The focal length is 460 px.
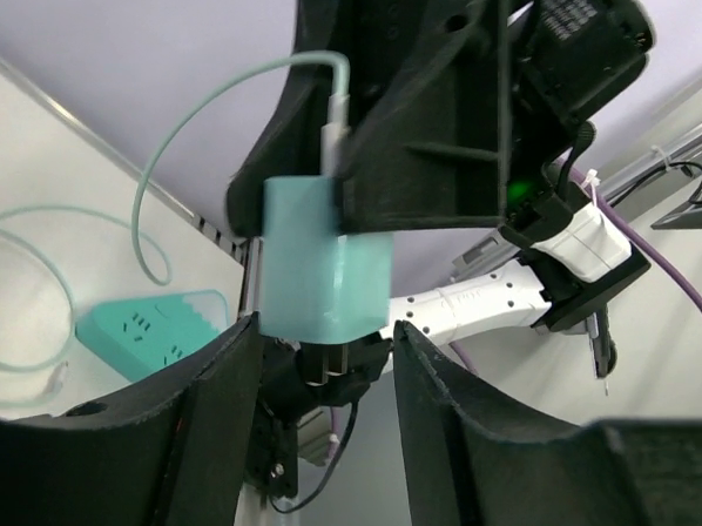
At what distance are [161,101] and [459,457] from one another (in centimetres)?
62.2

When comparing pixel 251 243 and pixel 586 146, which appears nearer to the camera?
pixel 586 146

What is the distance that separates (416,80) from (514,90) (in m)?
0.131

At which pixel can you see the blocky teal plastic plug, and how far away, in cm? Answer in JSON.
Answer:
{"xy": [324, 264], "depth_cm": 11.4}

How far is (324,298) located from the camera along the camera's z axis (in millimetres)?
115

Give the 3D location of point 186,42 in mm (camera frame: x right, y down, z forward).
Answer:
(-197, -262, 546)

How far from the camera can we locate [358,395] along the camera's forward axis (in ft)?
1.416

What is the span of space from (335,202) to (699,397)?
1.545m

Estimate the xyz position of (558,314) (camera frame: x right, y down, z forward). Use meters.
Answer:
(0.222, 0.055, 0.492)

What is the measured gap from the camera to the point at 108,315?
13.98 inches

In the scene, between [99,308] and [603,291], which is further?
[603,291]

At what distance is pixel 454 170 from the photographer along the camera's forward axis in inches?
6.14

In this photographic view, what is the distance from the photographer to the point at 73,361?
0.342 metres

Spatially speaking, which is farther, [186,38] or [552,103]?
[186,38]

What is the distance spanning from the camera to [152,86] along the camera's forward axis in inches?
22.33

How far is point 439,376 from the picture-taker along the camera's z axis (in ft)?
0.309

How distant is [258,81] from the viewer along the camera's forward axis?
1.911 feet

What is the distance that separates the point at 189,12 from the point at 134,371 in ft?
1.350
